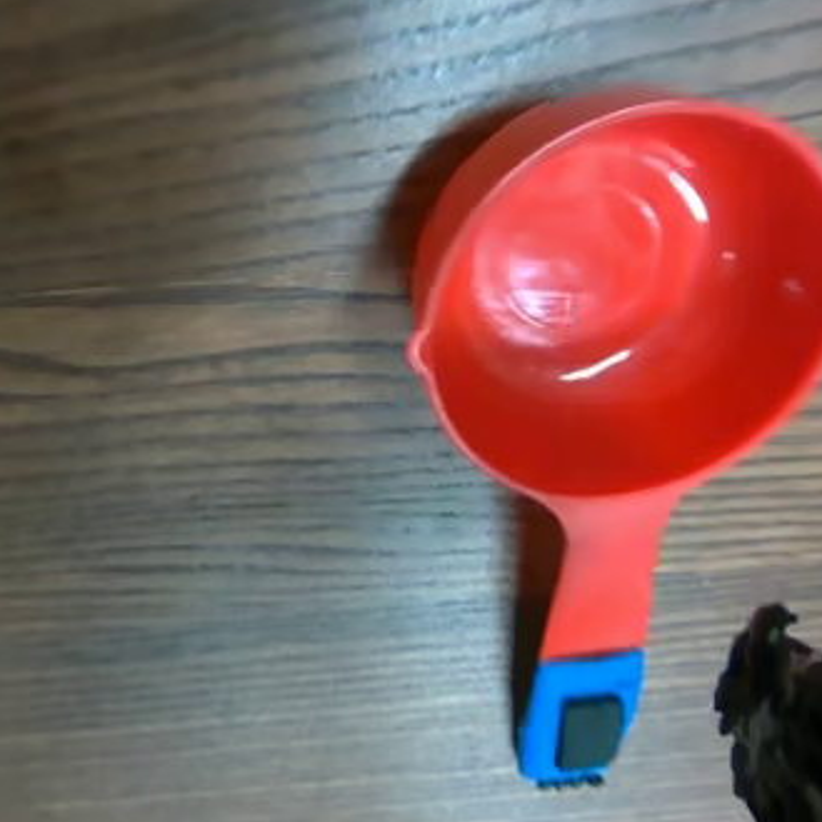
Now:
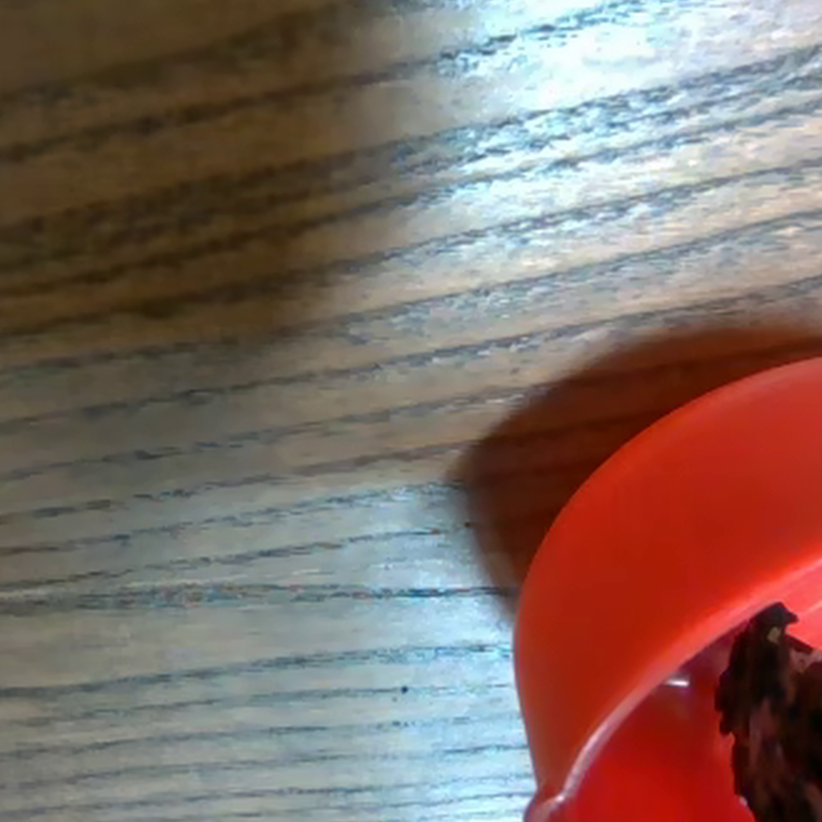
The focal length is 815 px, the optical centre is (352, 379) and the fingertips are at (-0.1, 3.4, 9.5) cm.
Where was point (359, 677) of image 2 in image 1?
[318, 363]
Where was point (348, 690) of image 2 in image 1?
[311, 375]
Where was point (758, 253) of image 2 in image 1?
[560, 51]
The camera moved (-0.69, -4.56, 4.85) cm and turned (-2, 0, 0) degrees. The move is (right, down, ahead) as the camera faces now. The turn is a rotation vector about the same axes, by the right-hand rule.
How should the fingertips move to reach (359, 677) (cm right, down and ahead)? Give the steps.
In image 1: (318, 363)
Lens distortion: small
Without the rotation = (318, 363) rotated by (2, 0, 0) degrees = (318, 335)
Disparity in y = 335 - 677 = -342 px
Pixels from centre = 335 - 379 = -44 px
Depth = (focal length * move down - pixels from centre * move ahead) / disparity = (815 * (-4.56) - (-44) * 4.85) / (-342) = (-3716.4 - (-213.4)) / (-342) = -3503 / (-342) = 10.2 cm
Right of the camera = (x - centre x) * depth / focal length = (359 - 352) * 10.2 / 815 = 0.1 cm
Down from the camera = (y - centre y) * depth / focal length = (677 - 379) * 10.2 / 815 = 3.7 cm
Offset = (right, down, depth) - fingertips = (0.1, 3.7, 10.2) - (-0.1, 3.4, 9.5) = (0.2, 0.3, 0.7) cm
Between the fingers? maybe
